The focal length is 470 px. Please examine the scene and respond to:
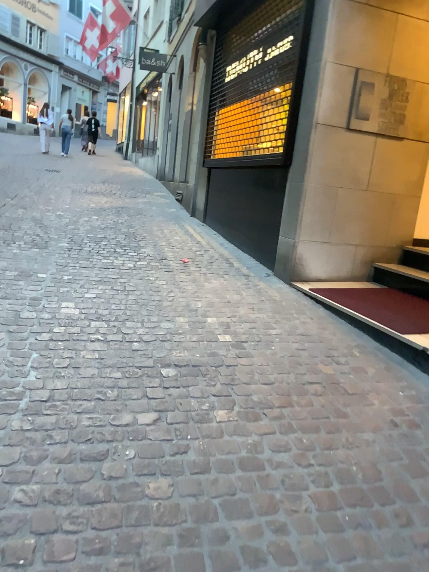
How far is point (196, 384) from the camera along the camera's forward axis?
234 cm

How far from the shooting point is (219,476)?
1.71 m

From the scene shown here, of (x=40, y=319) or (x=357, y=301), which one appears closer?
(x=40, y=319)

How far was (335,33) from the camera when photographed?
13.0 feet

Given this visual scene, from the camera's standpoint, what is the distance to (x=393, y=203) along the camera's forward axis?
176 inches

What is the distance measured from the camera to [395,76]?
416 centimetres

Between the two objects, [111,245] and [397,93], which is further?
[111,245]

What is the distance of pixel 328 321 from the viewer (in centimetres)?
341

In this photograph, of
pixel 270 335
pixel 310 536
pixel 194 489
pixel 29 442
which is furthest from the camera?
pixel 270 335

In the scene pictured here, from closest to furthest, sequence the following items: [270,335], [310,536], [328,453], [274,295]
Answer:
[310,536]
[328,453]
[270,335]
[274,295]

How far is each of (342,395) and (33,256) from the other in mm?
2971

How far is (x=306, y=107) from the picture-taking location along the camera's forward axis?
4227mm

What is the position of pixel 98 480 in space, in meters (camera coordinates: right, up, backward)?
(-0.39, -0.69, -1.62)

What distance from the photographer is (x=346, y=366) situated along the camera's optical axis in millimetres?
2709

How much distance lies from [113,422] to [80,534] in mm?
575

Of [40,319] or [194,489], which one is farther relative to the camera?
[40,319]

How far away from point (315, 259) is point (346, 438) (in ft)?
8.30

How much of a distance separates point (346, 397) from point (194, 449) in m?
0.90

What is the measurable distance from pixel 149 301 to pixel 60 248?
1.61 meters

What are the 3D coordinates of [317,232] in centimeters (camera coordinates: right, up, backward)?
(95, 43, -433)

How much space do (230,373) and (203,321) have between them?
0.72 meters

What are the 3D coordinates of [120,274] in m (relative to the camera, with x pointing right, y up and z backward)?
(-0.78, 0.04, -3.97)

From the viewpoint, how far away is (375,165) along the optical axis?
4.34m
